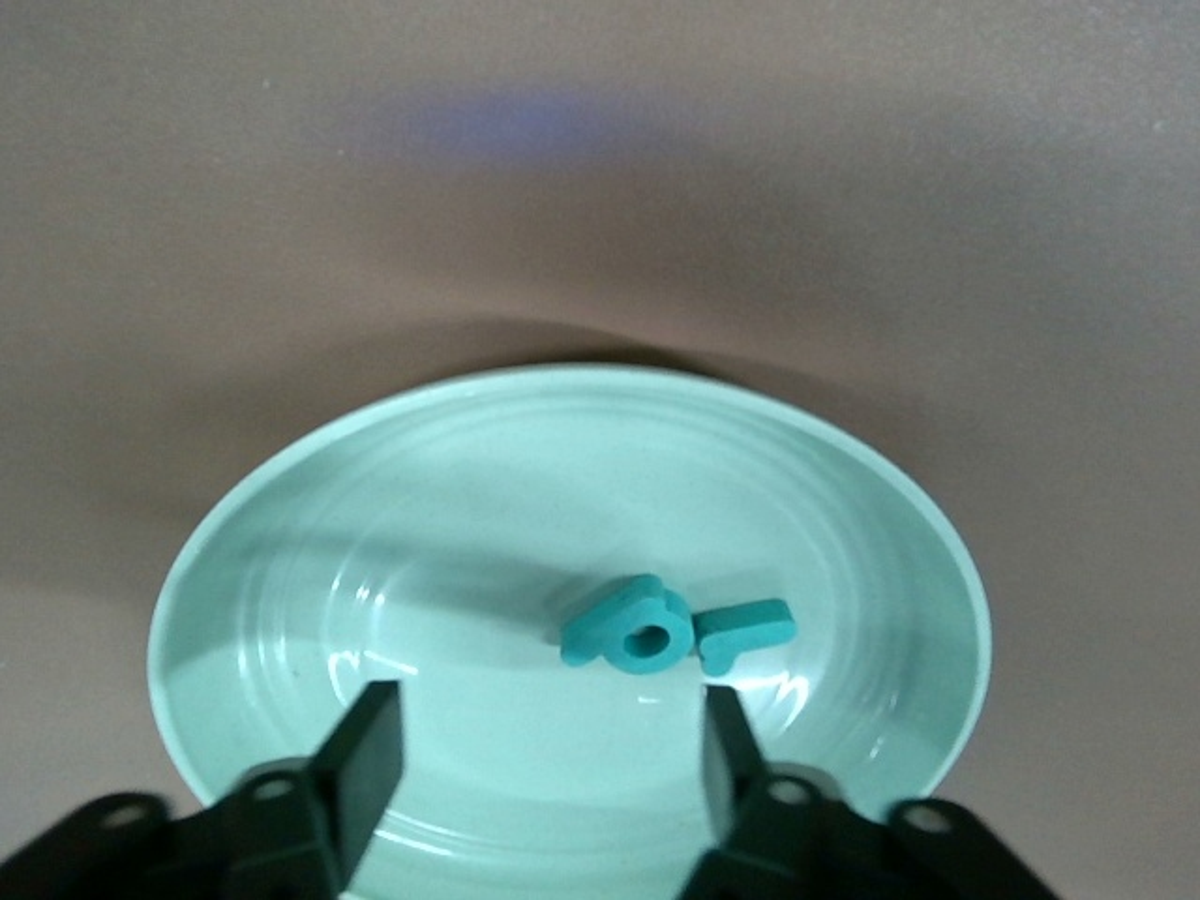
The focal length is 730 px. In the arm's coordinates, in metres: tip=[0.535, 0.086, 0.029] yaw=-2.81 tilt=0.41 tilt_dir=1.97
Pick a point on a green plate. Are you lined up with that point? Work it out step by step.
Green plate: pixel (284, 544)
Spot straight below the gripper: (557, 647)
Error right in the picture ≈ -0.061 m
Error up in the picture ≈ 0.036 m
Picture right, in the arm's axes = (cos(yaw), sin(yaw)) = (cos(-2.81), sin(-2.81)) = (-0.946, -0.326)
Picture up, in the arm's axes = (-sin(yaw), cos(yaw)) = (0.326, -0.946)
Move = error right × picture right + error up × picture up = -0.061 × (-0.946, -0.326) + 0.036 × (0.326, -0.946) = (0.069, -0.014) m
New position = tip + move = (0.535, 0.086) + (0.069, -0.014) = (0.604, 0.072) m
Length of the move = √(0.069² + (-0.014)²) = 0.070 m
Lined up (within 0.02 m)? 0.070 ≥ 0.02, so no
